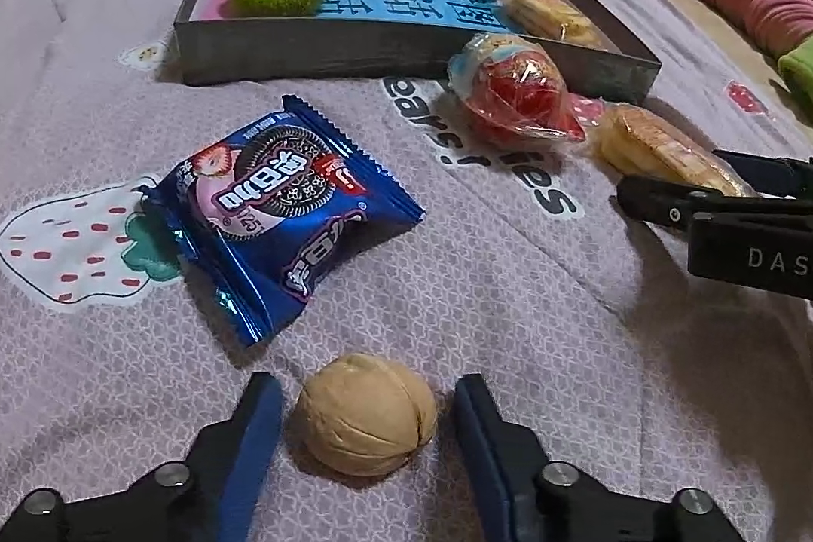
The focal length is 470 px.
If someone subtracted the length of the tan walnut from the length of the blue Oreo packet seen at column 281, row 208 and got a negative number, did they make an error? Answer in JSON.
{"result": "yes"}
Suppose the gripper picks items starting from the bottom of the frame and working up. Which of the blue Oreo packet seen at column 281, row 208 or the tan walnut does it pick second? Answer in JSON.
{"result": "the blue Oreo packet"}
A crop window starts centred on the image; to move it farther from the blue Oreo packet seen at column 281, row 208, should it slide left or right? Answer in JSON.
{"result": "right"}
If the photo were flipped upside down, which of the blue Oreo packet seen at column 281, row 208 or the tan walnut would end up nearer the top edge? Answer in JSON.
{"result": "the tan walnut"}
